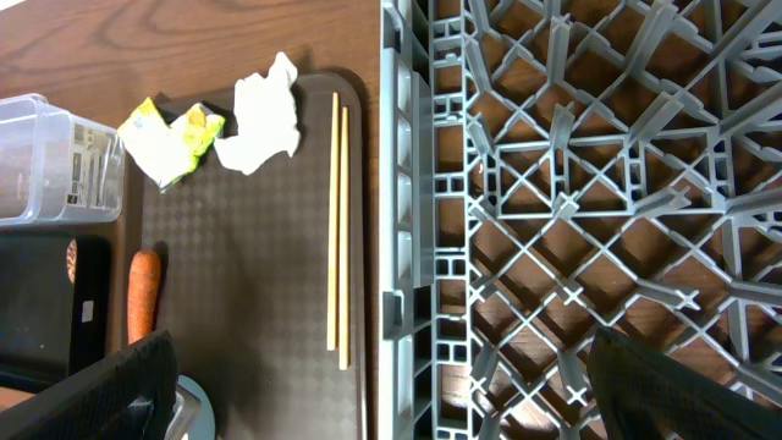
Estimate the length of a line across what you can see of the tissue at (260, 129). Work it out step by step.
Real size ≈ 12.2 cm
Opposite edges: (245, 173), (287, 57)
Apparent size = sqrt((287 - 245)^2 + (173 - 57)^2) = 123 px
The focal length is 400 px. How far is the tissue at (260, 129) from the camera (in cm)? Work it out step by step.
Distance from the camera = focal length * real size / apparent size = 400 * 12.2 / 123 = 39.7 cm
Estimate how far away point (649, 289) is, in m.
0.263
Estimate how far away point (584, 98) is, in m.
0.291
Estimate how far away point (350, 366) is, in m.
0.352
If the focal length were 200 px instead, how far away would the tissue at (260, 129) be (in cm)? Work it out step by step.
Distance from the camera = focal length * real size / apparent size = 200 * 12.2 / 123 = 19.8 cm
